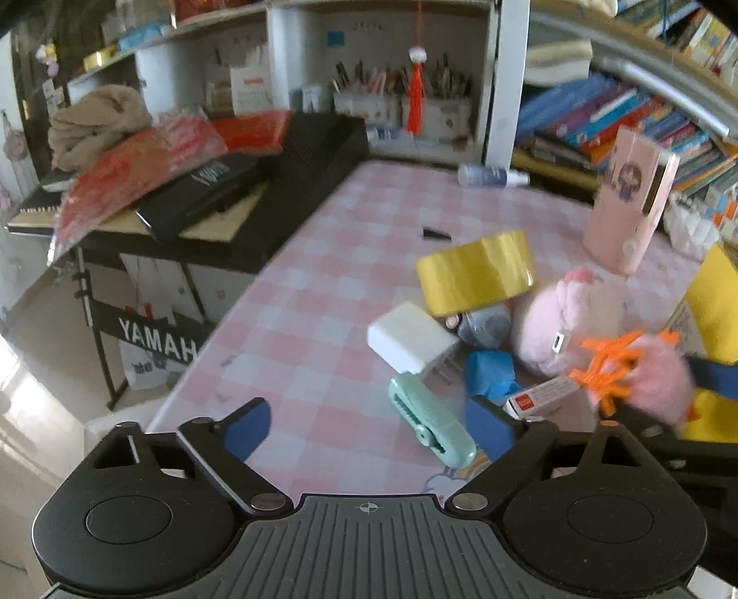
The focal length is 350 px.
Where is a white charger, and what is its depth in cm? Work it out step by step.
Position in the image: (410, 343)
Edge pixels: (380, 316), (439, 364)
Size in pixels = √((439 - 380)² + (364 - 316)²) = 76 px
True size ≈ 5.3 cm
Distance from the camera = focal length × true size / size in pixels = 350 × 5.3 / 76 = 24.4 cm
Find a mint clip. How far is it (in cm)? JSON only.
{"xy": [431, 422], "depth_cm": 18.9}
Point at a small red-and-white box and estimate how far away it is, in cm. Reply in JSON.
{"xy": [542, 396], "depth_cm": 19.2}
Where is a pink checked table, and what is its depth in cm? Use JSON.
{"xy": [295, 303], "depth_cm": 29.0}
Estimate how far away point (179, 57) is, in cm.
61.5
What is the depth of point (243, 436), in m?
0.105
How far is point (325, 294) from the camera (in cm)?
29.8
